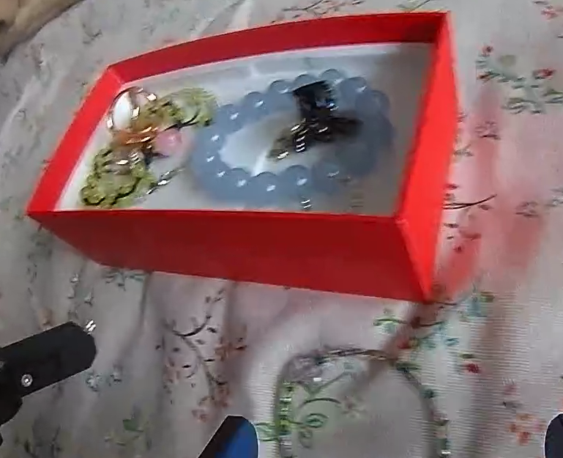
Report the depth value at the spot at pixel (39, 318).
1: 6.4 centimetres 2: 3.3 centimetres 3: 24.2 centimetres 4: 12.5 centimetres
3
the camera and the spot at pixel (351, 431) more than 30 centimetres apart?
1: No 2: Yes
1
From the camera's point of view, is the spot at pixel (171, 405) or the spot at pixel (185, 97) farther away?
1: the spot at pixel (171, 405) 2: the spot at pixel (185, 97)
2
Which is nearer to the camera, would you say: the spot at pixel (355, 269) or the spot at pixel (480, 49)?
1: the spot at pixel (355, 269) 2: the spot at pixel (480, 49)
1
